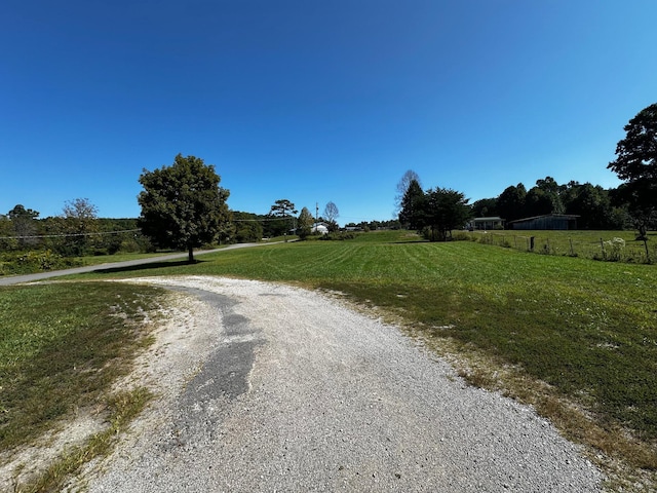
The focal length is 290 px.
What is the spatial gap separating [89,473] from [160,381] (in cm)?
168

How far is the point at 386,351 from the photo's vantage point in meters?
4.83

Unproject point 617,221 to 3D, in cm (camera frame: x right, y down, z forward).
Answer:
(5500, -479, 5497)

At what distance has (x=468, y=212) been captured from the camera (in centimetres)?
3512

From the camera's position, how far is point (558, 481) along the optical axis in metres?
2.21

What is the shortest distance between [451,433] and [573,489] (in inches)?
35.5

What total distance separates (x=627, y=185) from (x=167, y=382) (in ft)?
166

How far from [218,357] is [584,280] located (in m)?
11.4

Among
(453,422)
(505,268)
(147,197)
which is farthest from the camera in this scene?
(147,197)

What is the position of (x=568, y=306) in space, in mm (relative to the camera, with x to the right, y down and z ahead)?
(5554, 1391, 6691)

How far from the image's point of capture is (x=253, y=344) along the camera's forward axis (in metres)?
5.27

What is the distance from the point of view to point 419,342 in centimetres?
514

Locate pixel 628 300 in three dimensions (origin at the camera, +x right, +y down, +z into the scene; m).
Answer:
(7.31, 1.31, 7.03)

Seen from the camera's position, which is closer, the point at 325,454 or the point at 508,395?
the point at 325,454

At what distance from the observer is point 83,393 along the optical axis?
3717 mm

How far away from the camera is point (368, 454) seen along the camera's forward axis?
2.55 metres

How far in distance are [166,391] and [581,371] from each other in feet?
17.8

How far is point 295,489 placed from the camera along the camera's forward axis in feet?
7.25

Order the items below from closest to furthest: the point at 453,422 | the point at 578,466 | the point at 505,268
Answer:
the point at 578,466
the point at 453,422
the point at 505,268

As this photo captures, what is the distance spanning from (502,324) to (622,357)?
70.2 inches

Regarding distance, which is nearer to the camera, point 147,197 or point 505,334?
point 505,334

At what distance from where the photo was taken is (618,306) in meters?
6.54

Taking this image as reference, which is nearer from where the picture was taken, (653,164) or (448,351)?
(448,351)
